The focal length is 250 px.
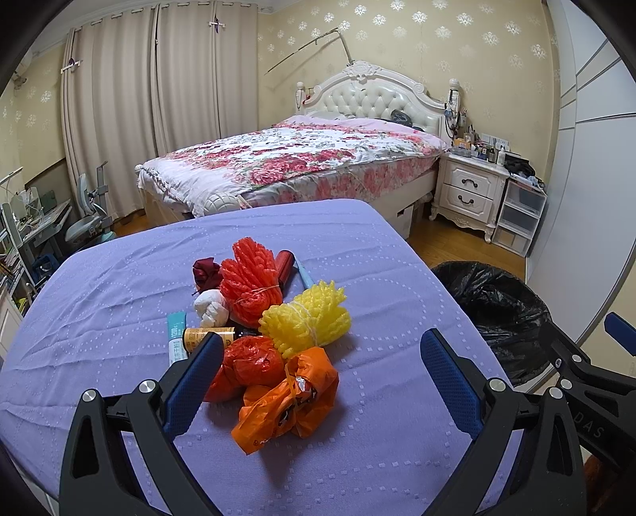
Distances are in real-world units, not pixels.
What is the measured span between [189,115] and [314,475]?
3102 millimetres

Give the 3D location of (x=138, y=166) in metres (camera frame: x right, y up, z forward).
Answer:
(-1.571, 0.861, 1.527)

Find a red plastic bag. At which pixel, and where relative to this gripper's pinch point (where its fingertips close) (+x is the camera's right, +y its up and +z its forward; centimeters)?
(247, 365), offset (-5.1, -3.3, 2.1)

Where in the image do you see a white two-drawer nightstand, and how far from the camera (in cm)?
(469, 190), 145.9 cm

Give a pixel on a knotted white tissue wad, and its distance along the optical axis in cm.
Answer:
(211, 308), 20.7 cm

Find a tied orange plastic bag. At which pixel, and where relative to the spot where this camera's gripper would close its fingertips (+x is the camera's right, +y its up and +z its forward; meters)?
(286,401), offset (-0.021, -0.047, 0.000)

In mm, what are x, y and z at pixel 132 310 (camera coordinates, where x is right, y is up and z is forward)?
(-244, -56, 244)

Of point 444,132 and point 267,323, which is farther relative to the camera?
point 444,132

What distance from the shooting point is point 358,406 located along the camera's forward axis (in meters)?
0.164

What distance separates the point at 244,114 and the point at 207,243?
308.2 centimetres

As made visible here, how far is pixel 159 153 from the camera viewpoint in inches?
80.02

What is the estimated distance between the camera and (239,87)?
2.346 metres

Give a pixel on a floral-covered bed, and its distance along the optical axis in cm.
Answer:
(302, 158), 80.0 cm

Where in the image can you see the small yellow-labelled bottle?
[192, 337]

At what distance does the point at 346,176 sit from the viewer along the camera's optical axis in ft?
2.830

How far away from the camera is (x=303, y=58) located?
2168 millimetres

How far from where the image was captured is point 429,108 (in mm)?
1633

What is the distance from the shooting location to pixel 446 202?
1627 millimetres

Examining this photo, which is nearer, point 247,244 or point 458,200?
point 247,244

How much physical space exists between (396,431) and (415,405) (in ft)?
0.087

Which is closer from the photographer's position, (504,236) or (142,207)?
(504,236)

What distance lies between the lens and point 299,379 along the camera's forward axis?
138mm

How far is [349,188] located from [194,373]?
91.3cm
